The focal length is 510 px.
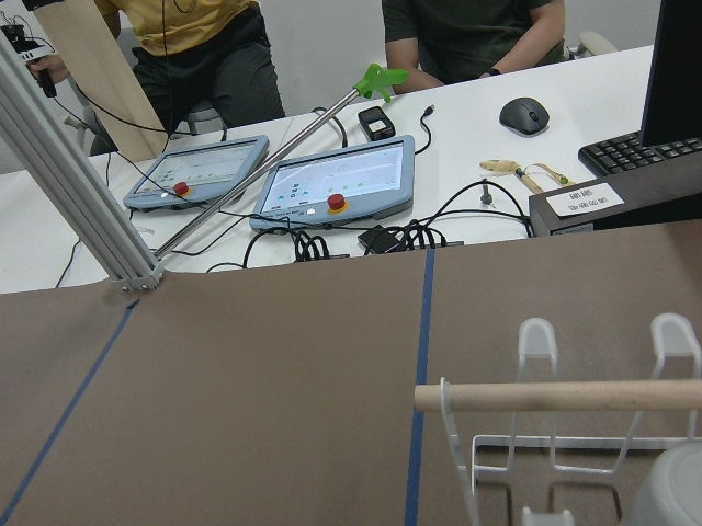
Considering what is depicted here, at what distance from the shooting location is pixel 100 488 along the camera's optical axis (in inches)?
18.97

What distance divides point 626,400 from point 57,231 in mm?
1234

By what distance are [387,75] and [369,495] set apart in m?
0.93

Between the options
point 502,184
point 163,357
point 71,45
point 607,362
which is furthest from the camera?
point 71,45

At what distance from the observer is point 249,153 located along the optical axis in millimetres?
1104

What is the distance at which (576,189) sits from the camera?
0.67m

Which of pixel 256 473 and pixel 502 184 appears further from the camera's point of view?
pixel 502 184

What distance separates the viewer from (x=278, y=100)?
1.52 meters

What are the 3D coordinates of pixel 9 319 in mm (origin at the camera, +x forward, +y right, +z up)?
(741, -503, -85)

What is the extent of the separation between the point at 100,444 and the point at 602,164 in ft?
2.51

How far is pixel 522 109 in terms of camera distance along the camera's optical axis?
934mm

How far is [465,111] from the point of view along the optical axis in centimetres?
105.4

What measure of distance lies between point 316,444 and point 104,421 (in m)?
0.25

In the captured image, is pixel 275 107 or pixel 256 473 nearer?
pixel 256 473

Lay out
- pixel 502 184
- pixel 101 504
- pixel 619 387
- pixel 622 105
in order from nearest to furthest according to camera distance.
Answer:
pixel 619 387, pixel 101 504, pixel 502 184, pixel 622 105

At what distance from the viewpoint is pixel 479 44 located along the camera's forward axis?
136.9cm

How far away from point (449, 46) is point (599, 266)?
1082 millimetres

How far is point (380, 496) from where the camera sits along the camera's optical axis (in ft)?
1.32

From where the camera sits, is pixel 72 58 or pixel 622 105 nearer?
pixel 622 105

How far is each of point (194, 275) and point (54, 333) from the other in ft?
0.67

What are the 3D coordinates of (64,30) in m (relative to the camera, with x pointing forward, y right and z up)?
(1.131, -0.645, 0.519)

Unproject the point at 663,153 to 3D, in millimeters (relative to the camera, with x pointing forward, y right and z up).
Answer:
(751, 461, 160)

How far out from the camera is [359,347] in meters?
0.52
